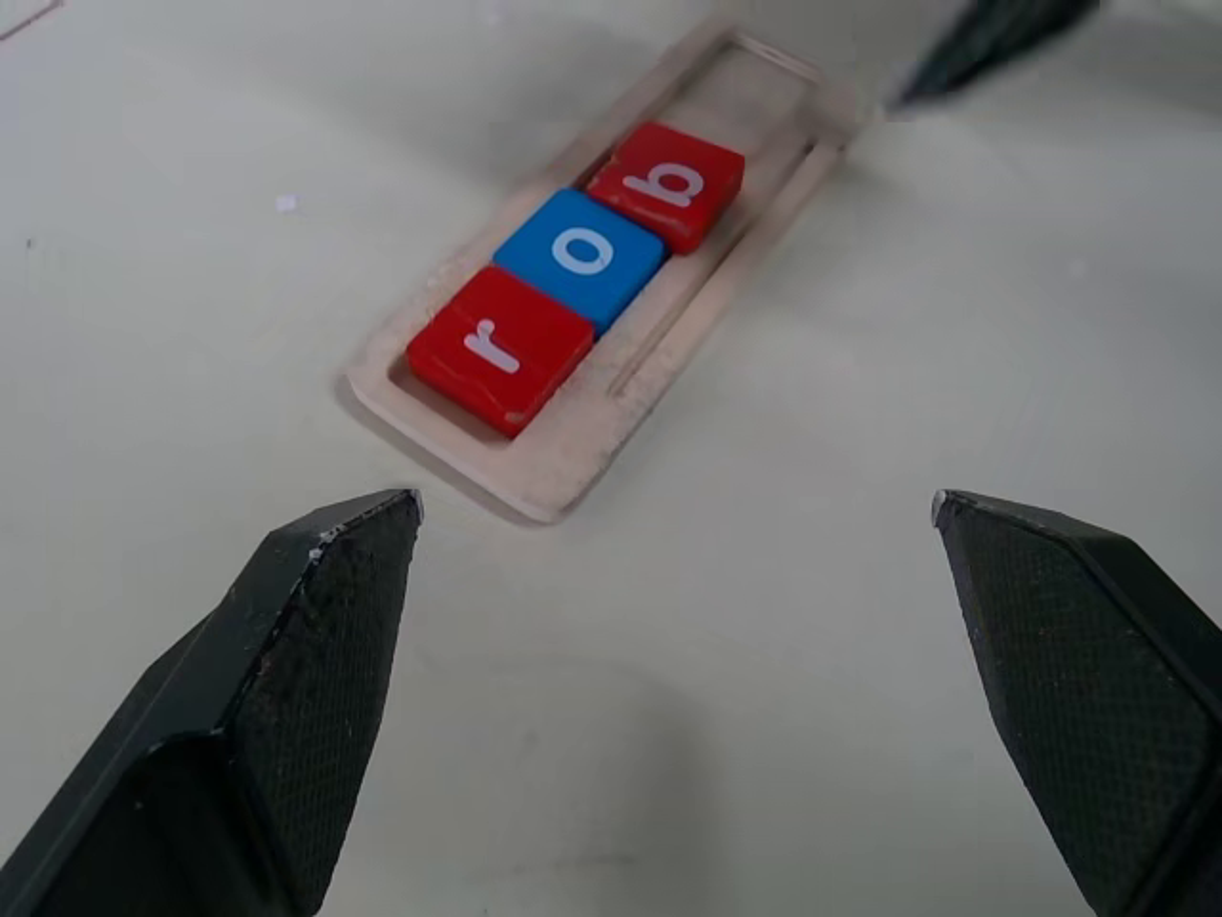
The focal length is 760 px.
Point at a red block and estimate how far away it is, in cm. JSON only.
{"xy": [669, 180], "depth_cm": 19.2}
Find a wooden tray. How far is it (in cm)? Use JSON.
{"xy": [722, 86], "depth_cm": 22.5}
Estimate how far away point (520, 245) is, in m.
0.180
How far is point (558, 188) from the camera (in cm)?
20.0
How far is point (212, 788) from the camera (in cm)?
5.7
